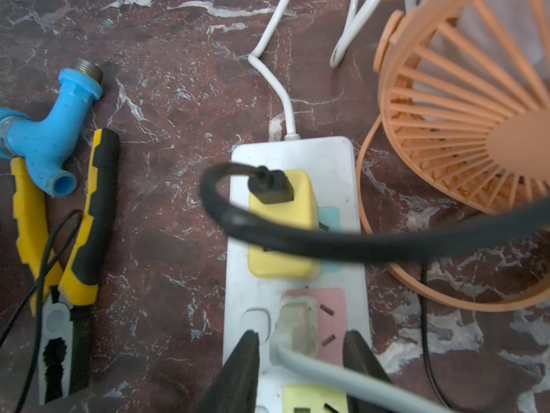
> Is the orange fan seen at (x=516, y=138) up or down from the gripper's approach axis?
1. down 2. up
2.
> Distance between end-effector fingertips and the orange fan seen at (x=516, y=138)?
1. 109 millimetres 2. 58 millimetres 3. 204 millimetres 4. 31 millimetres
1.
